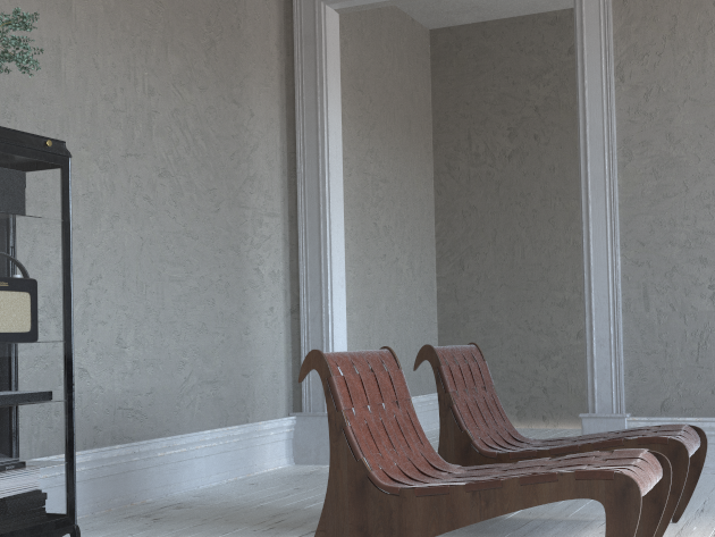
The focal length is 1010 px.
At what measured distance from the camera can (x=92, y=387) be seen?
458cm

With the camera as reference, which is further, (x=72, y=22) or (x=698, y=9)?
(x=698, y=9)

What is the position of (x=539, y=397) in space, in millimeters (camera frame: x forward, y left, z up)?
(7835, -1439, -1023)

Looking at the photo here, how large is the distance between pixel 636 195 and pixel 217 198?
88.6 inches

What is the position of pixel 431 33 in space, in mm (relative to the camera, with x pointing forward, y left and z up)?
(8418, -623, 1952)

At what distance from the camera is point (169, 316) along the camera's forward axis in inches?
201

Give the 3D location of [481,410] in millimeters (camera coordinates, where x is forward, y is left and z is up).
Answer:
(3872, -483, -552)

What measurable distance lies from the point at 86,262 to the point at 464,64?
4.53m

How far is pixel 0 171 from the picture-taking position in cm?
336

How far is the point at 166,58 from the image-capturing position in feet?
17.1

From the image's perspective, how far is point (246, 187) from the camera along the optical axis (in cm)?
580

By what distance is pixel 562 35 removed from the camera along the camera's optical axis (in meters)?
7.91

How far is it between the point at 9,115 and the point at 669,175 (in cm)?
319

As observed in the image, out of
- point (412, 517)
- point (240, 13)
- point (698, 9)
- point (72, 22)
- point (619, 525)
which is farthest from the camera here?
point (240, 13)

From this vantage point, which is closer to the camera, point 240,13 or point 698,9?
point 698,9

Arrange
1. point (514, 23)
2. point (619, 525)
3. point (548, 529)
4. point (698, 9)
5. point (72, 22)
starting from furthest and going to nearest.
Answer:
point (514, 23), point (698, 9), point (72, 22), point (548, 529), point (619, 525)

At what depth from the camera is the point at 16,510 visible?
10.9 ft

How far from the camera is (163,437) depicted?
16.2 feet

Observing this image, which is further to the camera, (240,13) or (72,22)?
(240,13)

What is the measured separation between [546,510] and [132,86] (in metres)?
2.77

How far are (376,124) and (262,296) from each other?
81.1 inches

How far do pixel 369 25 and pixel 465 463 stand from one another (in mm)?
4504

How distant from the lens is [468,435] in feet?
12.0
